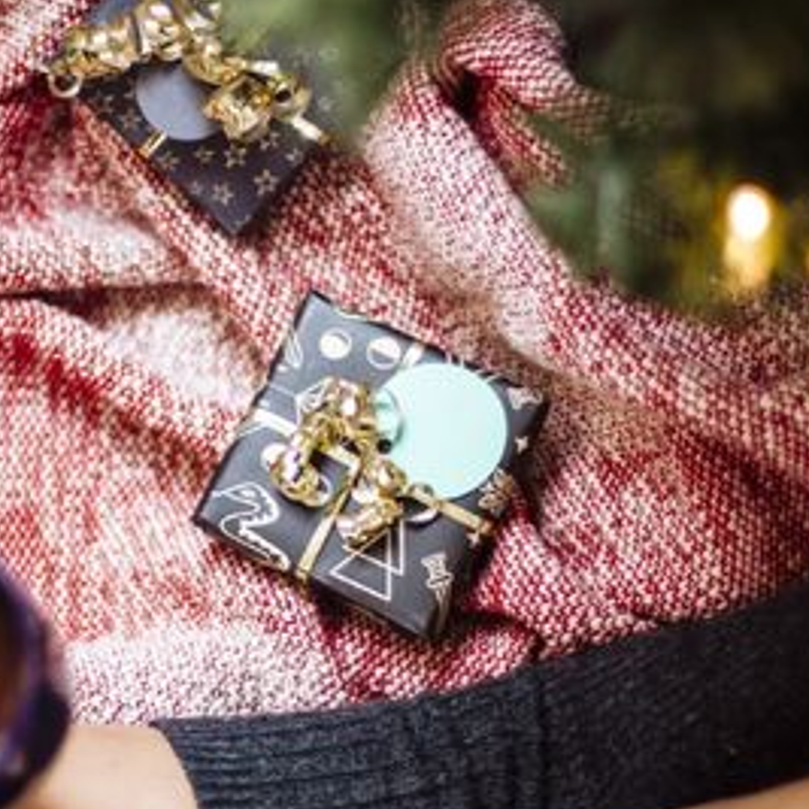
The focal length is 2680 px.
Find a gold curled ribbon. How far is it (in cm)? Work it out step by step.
Pixel: (195, 53)
Edges: (77, 25), (325, 134)
Size in the image = sqrt((325 - 77)^2 + (134 - 25)^2) = 271 px
True size ≈ 11.2 cm
Distance = focal length * true size / size in the image = 2680 * 11.2 / 271 = 110.8 cm
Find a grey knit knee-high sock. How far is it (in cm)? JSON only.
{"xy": [586, 734], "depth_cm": 102.3}
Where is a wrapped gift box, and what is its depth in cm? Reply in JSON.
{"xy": [174, 86], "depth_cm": 111.3}
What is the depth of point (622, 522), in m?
1.072
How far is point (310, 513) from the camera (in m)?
1.081
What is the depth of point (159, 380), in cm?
111.5
